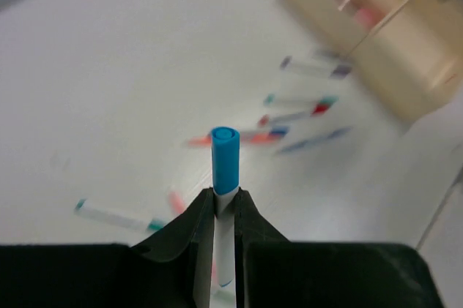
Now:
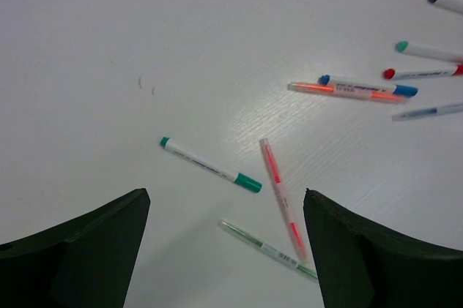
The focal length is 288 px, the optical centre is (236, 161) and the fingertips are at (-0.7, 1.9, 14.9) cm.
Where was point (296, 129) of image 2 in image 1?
[193, 175]
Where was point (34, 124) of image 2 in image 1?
out of view
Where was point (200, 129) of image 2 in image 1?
[112, 188]
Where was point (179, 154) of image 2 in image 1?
[96, 212]
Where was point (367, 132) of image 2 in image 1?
[253, 169]
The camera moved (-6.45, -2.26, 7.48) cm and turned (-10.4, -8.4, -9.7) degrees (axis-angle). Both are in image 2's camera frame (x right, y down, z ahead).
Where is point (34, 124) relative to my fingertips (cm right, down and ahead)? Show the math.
Match in image 1: out of view, so can't triangulate
Depth: about 30.3 cm
Right of the camera: about -21.6 cm
Down from the camera: about -4.0 cm
Offset = (right, down, depth) - fingertips = (-21.6, -4.0, 30.3) - (-0.7, 1.9, 14.9) = (-20.9, -5.9, 15.4) cm
Would closing now pinch that exact spot? no
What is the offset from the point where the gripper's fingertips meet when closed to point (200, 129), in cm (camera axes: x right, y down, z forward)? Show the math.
Match in image 1: (112, 188)
Lens distortion: small
Without the rotation = (112, 188) rotated by (10.4, 8.4, 9.7) degrees = (160, 119)
Shift in x = 160 - 200 = -40 px
Pixels from centre = 160 - 236 = -76 px
Depth = (focal length * move right - pixels from centre * move ahead) / shift = (288 * (-6.45) - (-76) * 7.48) / (-40) = (-1857.6 - (-568.48)) / (-40) = -1289.12 / (-40) = 32.2 cm
Right of the camera = (x - centre x) * depth / focal length = (200 - 236) * 32.2 / 288 = -4.0 cm
Down from the camera = (y - centre y) * depth / focal length = (129 - 161) * 32.2 / 288 = -3.6 cm
Offset = (right, down, depth) - fingertips = (-4.0, -3.6, 32.2) - (-0.7, 1.9, 14.9) = (-3.3, -5.5, 17.3) cm
Would closing now pinch that exact spot? no
